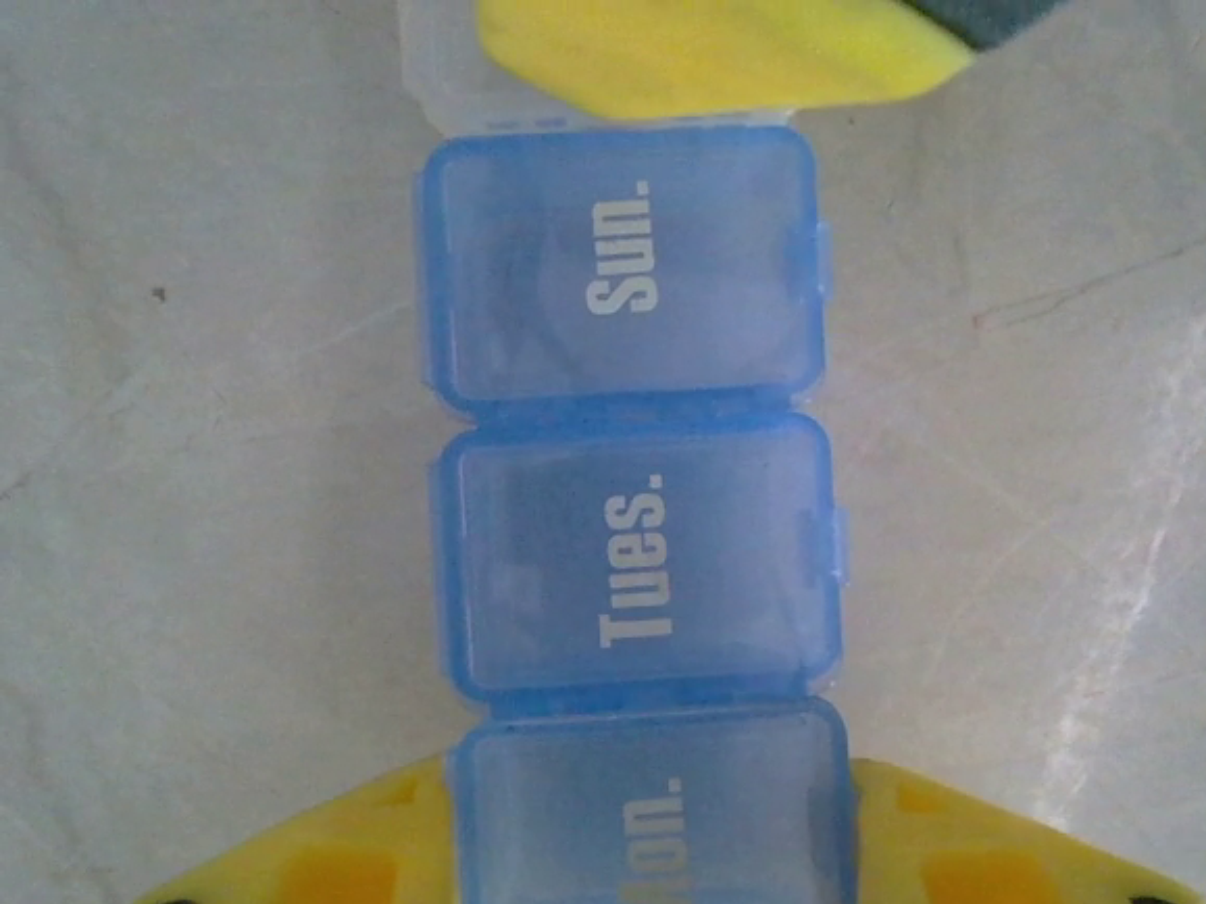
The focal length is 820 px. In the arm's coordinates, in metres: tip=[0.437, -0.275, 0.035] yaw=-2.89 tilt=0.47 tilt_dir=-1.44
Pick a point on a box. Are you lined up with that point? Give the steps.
Box: at (625, 563)
Spot straight below the gripper: (661, 812)
Offset right in the picture ≈ -0.004 m
Offset up in the picture ≈ 0.029 m
Picture right, in the arm's axes = (cos(yaw), sin(yaw)) = (cos(-2.89), sin(-2.89)) = (-0.969, -0.249)
Picture up, in the arm's axes = (-sin(yaw), cos(yaw)) = (0.249, -0.969)
Move = offset right × picture right + offset up × picture up = -0.004 × (-0.969, -0.249) + 0.029 × (0.249, -0.969) = (0.011, -0.027) m
Goal = tip + move = (0.437, -0.275) + (0.011, -0.027) = (0.448, -0.302) m
Length of the move = √(0.011² + (-0.027)²) = 0.029 m
Lined up (within 0.02 m)? 0.029 ≥ 0.02, so no
